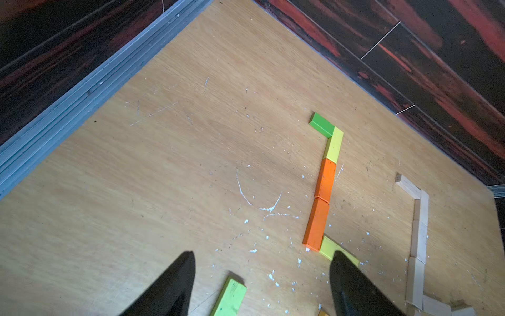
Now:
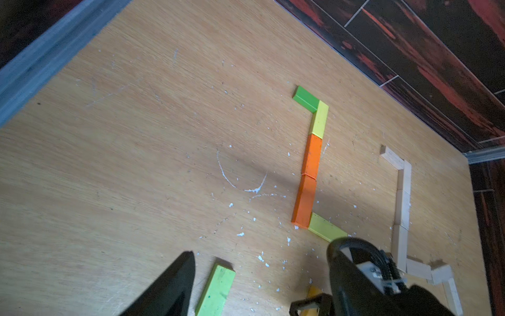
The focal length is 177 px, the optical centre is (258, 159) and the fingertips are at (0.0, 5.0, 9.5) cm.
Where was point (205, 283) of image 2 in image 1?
[218, 295]
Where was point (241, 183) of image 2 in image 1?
[256, 201]
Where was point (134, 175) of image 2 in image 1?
[164, 187]
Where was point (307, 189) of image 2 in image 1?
[320, 212]
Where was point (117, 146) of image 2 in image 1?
[152, 160]
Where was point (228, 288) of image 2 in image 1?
[239, 303]
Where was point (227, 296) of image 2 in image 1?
[237, 311]
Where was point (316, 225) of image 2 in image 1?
[327, 248]
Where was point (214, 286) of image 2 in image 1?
[226, 299]
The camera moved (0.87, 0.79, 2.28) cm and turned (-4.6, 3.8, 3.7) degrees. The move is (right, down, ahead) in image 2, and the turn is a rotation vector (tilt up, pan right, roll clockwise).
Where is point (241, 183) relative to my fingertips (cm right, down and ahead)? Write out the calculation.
In image 1: (256, 201)
Lens distortion: small
Corrected for the turn = (256, 201) rotated by (4.6, -3.8, -3.7) degrees = (247, 187)
Disparity in x = 247 − 241 = 6 px, too small to triangulate
Depth ≈ 30.0 cm
Right of the camera ≈ -3.0 cm
Down from the camera ≈ 3.8 cm
Offset = (right, down, depth) − fingertips = (-3.0, 3.8, 30.0) − (0.0, 5.0, 9.5) = (-3.0, -1.2, 20.5) cm
Between the fingers? no
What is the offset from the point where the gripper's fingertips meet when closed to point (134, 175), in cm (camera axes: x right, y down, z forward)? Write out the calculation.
In image 1: (164, 187)
Lens distortion: small
Corrected for the turn = (164, 187) rotated by (4.6, -3.8, -3.7) degrees = (151, 180)
Disparity in x = 151 − 134 = 17 px
Pixels from centre = 151 − 258 = -107 px
Depth = (focal length × move right − pixels from centre × move ahead) ÷ disparity = (177 × 0.87 − (-107) × 2.28) ÷ 17 = (153.99 − (-243.96)) ÷ 17 = 397.95 ÷ 17 = 23.4 cm
Right of the camera ≈ -16.4 cm
Down from the camera ≈ 1.9 cm
Offset = (right, down, depth) − fingertips = (-16.4, 1.9, 23.4) − (0.0, 5.0, 9.5) = (-16.4, -3.1, 13.9) cm
Between the fingers? no
